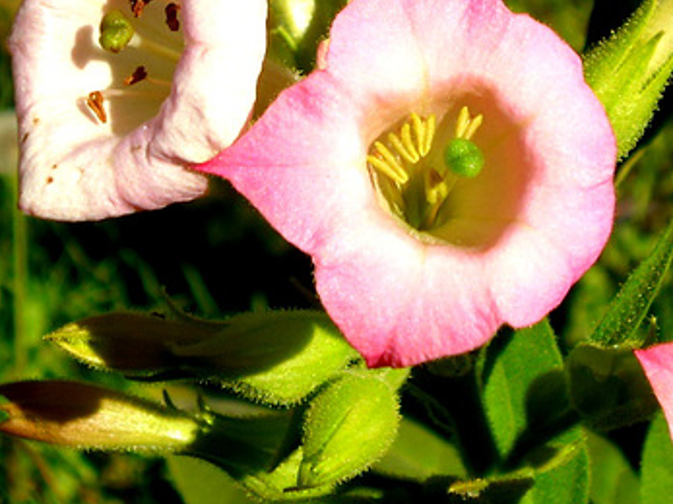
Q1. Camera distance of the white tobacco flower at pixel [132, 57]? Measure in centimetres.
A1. 22.3

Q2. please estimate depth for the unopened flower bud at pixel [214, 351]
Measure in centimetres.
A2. 20.6

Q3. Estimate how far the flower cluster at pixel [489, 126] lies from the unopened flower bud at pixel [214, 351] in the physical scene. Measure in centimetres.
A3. 3.7

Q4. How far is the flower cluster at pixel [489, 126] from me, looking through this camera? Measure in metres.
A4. 0.202

